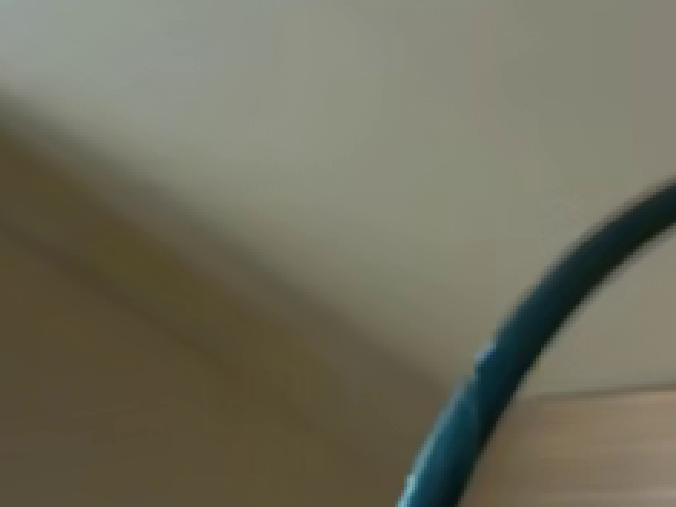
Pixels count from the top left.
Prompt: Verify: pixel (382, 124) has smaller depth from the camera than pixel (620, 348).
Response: Yes.

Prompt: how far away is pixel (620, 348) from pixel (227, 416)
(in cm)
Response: They're about 39.9 cm apart.

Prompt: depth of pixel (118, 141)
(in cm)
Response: Depth: 86.7 cm.

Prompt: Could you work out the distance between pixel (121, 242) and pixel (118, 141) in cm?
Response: The distance is about 12.0 cm.

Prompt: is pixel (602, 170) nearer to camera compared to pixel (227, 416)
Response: Yes.

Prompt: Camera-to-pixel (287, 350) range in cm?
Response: Depth: 98.2 cm.

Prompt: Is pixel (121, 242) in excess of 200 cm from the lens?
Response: No.

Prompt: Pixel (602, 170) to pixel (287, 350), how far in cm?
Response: Straight line: 48.3 cm.

